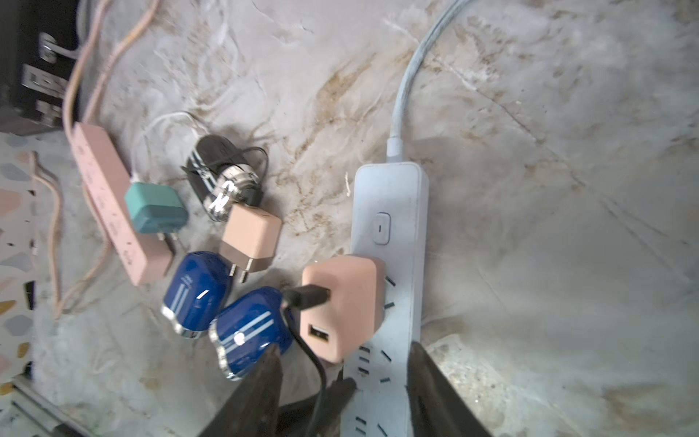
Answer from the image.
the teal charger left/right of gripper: left
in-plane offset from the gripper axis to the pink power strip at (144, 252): 21 cm to the left and 6 cm down
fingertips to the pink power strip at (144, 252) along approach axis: 15 cm
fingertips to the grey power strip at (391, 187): 3 cm to the right, 4 cm up and 8 cm forward
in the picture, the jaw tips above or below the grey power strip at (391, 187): below
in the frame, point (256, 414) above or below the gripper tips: below
